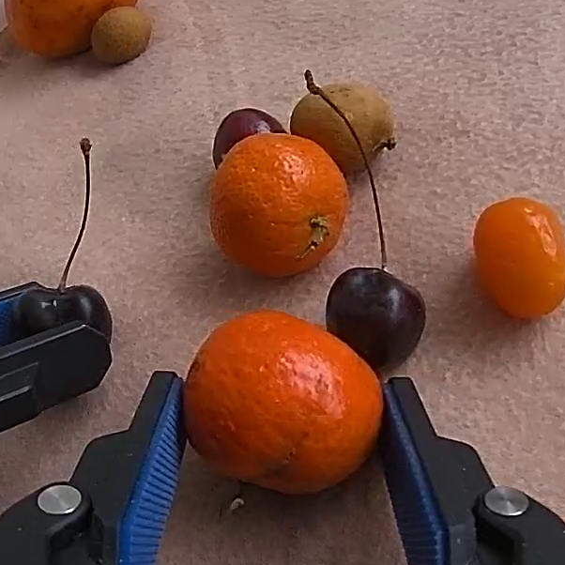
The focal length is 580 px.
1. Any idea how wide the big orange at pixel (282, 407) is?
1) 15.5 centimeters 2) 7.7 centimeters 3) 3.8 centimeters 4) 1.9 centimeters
3) 3.8 centimeters
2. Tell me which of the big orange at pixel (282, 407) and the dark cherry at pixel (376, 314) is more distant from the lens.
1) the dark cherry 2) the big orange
1) the dark cherry
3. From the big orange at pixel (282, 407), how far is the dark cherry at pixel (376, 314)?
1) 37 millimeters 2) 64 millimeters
1) 37 millimeters
